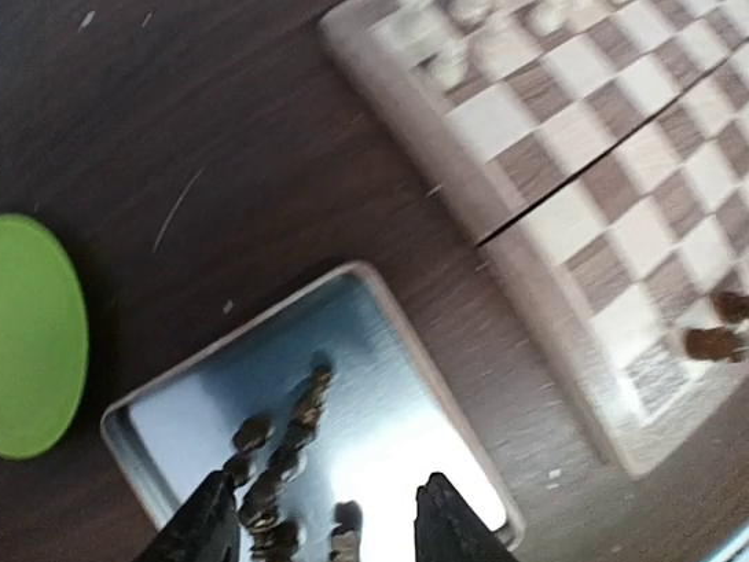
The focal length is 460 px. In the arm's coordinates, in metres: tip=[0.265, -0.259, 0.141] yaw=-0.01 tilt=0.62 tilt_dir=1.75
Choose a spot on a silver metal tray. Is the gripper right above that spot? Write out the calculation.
Silver metal tray: at (396, 428)
Spot straight below the gripper: (361, 409)
Gap right in the image: about 0.018 m
Gap up in the image: about -0.010 m
Image right, in the arm's axes = (cos(yaw), sin(yaw)) = (cos(-0.01), sin(-0.01)) = (1.000, -0.010)
Image up, in the arm's axes = (-sin(yaw), cos(yaw)) = (0.010, 1.000)
Move = gap right * image right + gap up * image up = 0.018 * (1.000, -0.010) + (-0.010) * (0.010, 1.000) = (0.018, -0.010) m
Target = tip + move = (0.265, -0.259) + (0.018, -0.010) = (0.283, -0.269) m
Length of the move = sqrt(0.018^2 + (-0.010)^2) = 0.021 m
Lined up (within 0.02 m)? 0.021 >= 0.02, so no
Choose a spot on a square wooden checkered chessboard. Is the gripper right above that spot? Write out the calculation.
Square wooden checkered chessboard: at (586, 153)
Spot straight below the gripper: (361, 409)
Gap right in the image: about 0.113 m
Gap up in the image: about 0.118 m
Image right, in the arm's axes = (cos(yaw), sin(yaw)) = (cos(-0.01), sin(-0.01)) = (1.000, -0.010)
Image up, in the arm's axes = (-sin(yaw), cos(yaw)) = (0.010, 1.000)
Move = gap right * image right + gap up * image up = 0.113 * (1.000, -0.010) + 0.118 * (0.010, 1.000) = (0.114, 0.117) m
Target = tip + move = (0.265, -0.259) + (0.114, 0.117) = (0.379, -0.142) m
Length of the move = sqrt(0.114^2 + 0.117^2) = 0.163 m
Lined up (within 0.02 m)? 0.163 >= 0.02, so no
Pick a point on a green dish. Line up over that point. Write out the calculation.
Green dish: at (8, 320)
Spot straight below the gripper: (361, 409)
Gap right in the image: about -0.223 m
Gap up in the image: about 0.038 m
Image right, in the arm's axes = (cos(yaw), sin(yaw)) = (cos(-0.01), sin(-0.01)) = (1.000, -0.010)
Image up, in the arm's axes = (-sin(yaw), cos(yaw)) = (0.010, 1.000)
Move = gap right * image right + gap up * image up = -0.223 * (1.000, -0.010) + 0.038 * (0.010, 1.000) = (-0.223, 0.040) m
Target = tip + move = (0.265, -0.259) + (-0.223, 0.040) = (0.042, -0.219) m
Length of the move = sqrt((-0.223)^2 + 0.040^2) = 0.227 m
Already lined up (within 0.02 m)? 0.227 >= 0.02, so no
